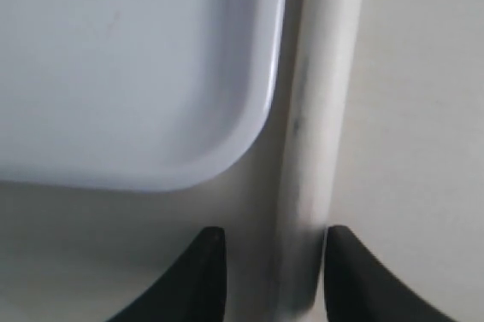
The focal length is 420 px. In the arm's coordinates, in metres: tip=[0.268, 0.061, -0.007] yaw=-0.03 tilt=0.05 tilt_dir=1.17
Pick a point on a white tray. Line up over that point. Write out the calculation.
White tray: pixel (139, 57)
Spot straight below the gripper: (277, 260)
Error right in the image ~ -0.038 m
Error up in the image ~ 0.056 m
Image right, in the arm's axes = (cos(yaw), sin(yaw)) = (cos(-0.03), sin(-0.03)) = (1.000, -0.030)
Image up, in the arm's axes = (-sin(yaw), cos(yaw)) = (0.030, 1.000)
Move = error right * image right + error up * image up = -0.038 * (1.000, -0.030) + 0.056 * (0.030, 1.000) = (-0.036, 0.057) m
Goal = tip + move = (0.268, 0.061) + (-0.036, 0.057) = (0.232, 0.118) m
Length of the move = sqrt((-0.036)**2 + 0.057**2) = 0.067 m
Lined up to begin with (within 0.02 m)? 0.067 >= 0.02, so no
